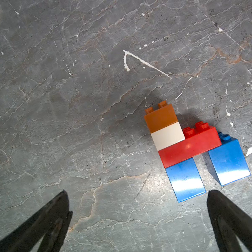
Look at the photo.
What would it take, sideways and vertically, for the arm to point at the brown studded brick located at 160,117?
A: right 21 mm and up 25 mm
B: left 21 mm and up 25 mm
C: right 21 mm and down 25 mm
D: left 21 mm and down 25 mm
A
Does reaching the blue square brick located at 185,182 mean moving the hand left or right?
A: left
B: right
B
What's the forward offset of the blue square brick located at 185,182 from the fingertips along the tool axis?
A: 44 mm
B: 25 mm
A
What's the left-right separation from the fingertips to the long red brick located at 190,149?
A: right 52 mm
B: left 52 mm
A
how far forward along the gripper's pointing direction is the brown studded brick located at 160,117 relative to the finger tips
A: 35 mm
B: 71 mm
B
